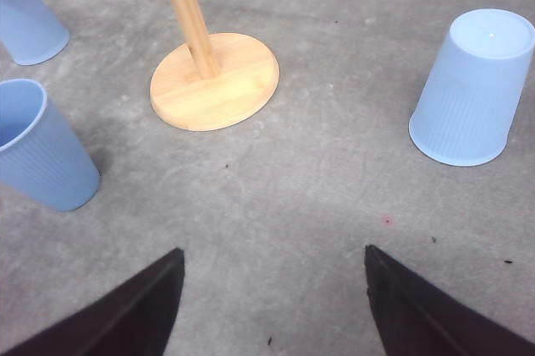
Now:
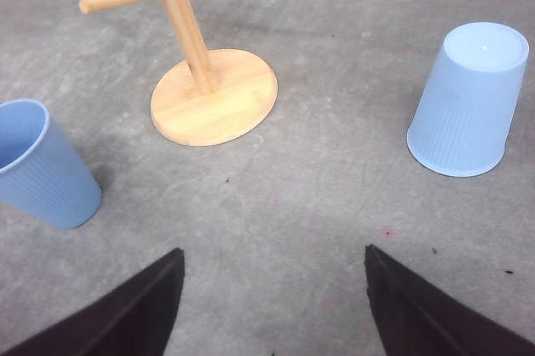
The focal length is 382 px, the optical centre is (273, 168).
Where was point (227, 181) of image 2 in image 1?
[226, 166]
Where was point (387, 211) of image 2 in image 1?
[387, 199]
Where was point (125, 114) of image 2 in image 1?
[124, 97]
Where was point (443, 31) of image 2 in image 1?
[449, 19]
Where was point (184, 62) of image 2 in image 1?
[185, 45]
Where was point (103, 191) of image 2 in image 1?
[101, 174]
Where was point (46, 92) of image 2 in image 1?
[44, 73]
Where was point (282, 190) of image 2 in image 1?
[282, 177]
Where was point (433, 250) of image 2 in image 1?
[433, 239]
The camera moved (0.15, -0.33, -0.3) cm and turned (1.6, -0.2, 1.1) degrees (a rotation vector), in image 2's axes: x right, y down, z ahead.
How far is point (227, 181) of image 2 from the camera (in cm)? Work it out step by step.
Match in image 1: (226, 166)
Lens distortion: small
Without the rotation = (226, 166) rotated by (-1.6, 0.2, -1.1) degrees = (227, 178)
Parallax in y = 178 - 181 = -3 px, too small to triangulate
Depth: about 38.0 cm
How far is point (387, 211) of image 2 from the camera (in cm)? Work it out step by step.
Match in image 1: (387, 199)
Lens distortion: small
Without the rotation = (387, 199) rotated by (-1.6, 0.2, -1.1) degrees = (389, 208)
Parallax in y = 208 - 211 = -3 px, too small to triangulate
Depth: about 33.1 cm
